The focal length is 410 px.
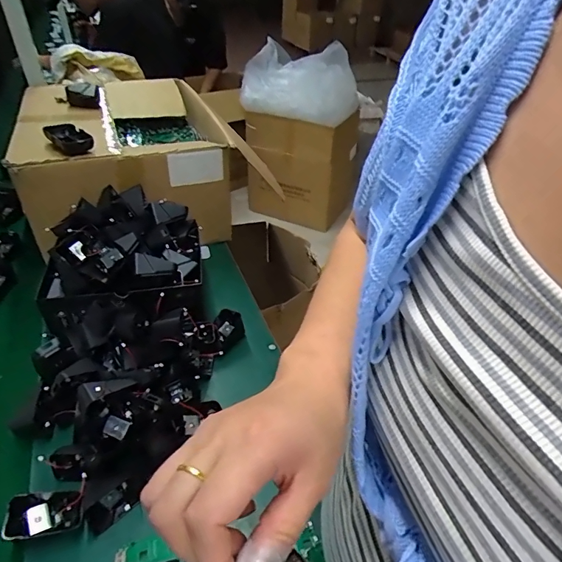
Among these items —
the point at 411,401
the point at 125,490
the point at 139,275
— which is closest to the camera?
the point at 411,401

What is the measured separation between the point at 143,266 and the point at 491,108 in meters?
0.521

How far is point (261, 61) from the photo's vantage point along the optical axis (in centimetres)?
209.1

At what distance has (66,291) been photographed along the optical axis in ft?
2.134

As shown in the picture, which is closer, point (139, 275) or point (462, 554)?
point (462, 554)

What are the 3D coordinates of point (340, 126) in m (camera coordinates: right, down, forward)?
(0.309, -0.804, 2.140)

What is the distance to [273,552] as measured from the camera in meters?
0.183

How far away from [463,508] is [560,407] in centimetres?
6.3

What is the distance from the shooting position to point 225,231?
0.865 meters

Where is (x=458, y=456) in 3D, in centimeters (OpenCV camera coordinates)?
(7.6, 7.6, 17.7)

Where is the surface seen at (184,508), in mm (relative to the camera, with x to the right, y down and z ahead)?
(-42, 98, 177)

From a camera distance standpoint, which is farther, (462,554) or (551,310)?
(462,554)

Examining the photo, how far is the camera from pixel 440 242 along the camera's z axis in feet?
0.647

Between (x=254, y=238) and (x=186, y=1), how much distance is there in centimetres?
151.9

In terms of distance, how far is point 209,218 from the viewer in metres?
0.829

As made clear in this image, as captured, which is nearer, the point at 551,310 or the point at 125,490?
the point at 551,310

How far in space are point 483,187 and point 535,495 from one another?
12.1cm

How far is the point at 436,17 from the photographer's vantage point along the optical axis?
0.713ft

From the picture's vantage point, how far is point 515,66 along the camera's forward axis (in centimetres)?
16.7

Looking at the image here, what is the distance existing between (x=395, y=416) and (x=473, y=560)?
6.7 centimetres

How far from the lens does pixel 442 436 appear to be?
0.185 metres

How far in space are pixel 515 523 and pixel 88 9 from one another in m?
1.994

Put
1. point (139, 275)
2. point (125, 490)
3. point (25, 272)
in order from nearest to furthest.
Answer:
1. point (125, 490)
2. point (139, 275)
3. point (25, 272)
